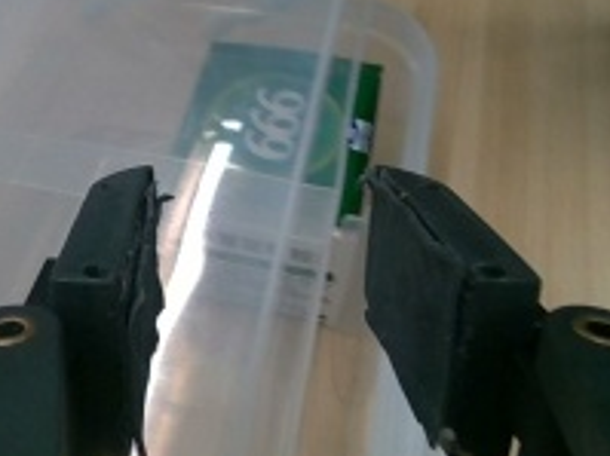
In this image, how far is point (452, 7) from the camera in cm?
42.2

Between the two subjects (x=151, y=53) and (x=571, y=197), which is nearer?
(x=571, y=197)

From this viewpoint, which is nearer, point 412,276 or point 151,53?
point 412,276

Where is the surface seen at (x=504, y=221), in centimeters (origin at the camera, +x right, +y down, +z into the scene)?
(9.4, -0.4, 34.1)

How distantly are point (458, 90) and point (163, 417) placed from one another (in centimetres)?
23.8

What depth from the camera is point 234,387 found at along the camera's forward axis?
28.6cm

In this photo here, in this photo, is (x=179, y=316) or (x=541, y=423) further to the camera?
(x=179, y=316)

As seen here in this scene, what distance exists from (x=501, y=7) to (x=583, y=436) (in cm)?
40.1

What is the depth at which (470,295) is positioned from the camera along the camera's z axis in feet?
0.253

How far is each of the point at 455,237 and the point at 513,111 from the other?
0.314m

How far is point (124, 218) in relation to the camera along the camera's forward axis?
85mm

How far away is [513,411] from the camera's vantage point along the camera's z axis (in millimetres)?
82

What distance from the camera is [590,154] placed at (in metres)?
0.365

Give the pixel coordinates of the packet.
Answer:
[274,133]

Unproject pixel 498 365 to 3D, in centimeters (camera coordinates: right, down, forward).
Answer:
(2.1, 1.5, 8.1)

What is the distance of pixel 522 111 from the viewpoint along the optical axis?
1.241ft

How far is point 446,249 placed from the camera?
0.083m

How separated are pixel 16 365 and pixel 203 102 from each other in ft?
1.046
